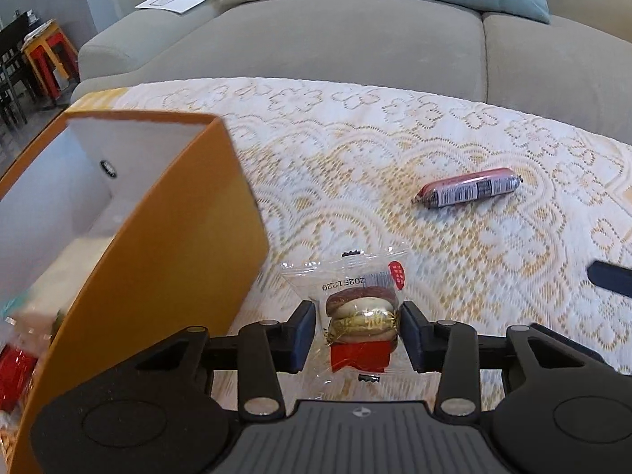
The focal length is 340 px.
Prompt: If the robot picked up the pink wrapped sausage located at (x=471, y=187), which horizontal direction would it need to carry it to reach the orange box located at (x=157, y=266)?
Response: Left.

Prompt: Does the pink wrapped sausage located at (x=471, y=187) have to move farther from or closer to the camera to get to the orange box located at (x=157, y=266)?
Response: Closer.

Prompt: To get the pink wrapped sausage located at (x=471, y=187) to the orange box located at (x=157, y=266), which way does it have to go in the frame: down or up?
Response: Down.

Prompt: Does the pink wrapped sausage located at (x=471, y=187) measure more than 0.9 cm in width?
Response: Yes.

